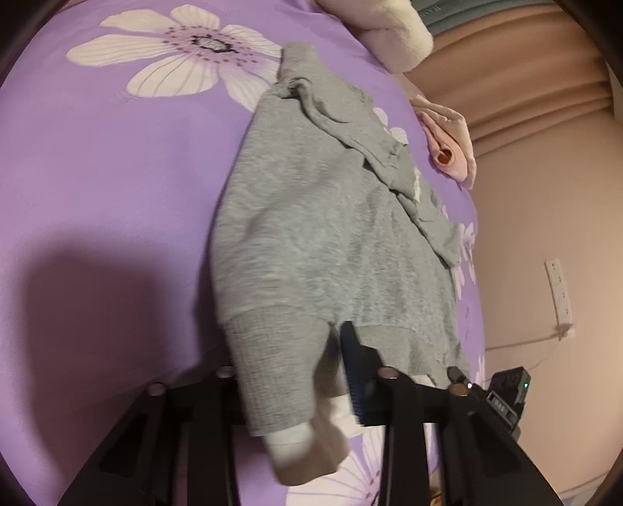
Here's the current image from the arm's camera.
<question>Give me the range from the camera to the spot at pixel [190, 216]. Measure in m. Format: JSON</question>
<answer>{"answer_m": 0.101}</answer>
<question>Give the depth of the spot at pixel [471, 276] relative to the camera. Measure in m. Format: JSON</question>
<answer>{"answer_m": 0.673}</answer>
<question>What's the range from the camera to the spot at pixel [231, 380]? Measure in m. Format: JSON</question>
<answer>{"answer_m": 0.076}</answer>
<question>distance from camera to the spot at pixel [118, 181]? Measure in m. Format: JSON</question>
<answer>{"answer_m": 0.077}</answer>
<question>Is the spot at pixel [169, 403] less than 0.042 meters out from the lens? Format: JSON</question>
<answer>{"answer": false}</answer>
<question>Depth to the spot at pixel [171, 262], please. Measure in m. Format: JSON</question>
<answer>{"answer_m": 0.090}</answer>
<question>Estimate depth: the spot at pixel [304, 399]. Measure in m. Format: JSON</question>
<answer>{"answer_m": 0.075}</answer>
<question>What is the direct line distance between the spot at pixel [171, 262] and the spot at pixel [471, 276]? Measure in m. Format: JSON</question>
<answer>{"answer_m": 0.835}</answer>
